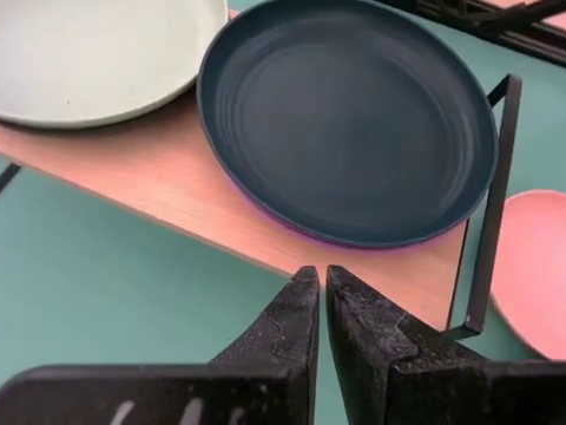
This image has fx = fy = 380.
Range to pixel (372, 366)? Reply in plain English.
By my estimate, pixel (372, 366) is 6.6 cm from the camera.
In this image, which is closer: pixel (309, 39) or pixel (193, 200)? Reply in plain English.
Between pixel (309, 39) and pixel (193, 200), the one more in the foreground is pixel (193, 200).
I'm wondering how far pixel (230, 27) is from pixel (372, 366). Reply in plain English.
Straight-line distance, pixel (372, 366) to pixel (230, 27): 24.9 cm.
